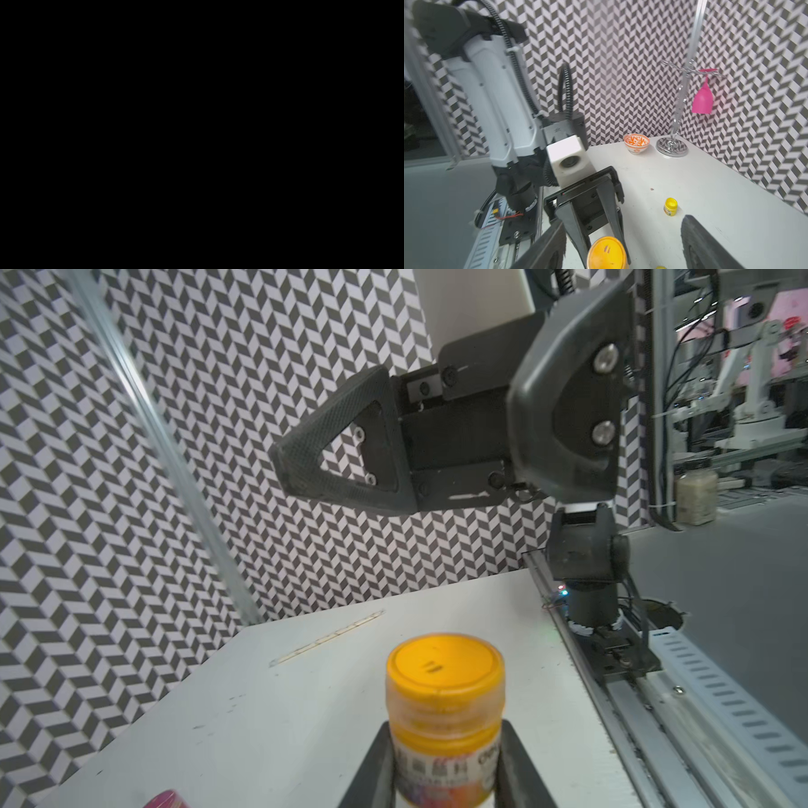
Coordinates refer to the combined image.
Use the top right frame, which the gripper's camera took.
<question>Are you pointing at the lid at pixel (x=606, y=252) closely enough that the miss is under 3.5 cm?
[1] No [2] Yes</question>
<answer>1</answer>
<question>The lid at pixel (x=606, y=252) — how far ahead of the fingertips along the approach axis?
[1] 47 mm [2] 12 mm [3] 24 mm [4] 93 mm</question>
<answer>2</answer>
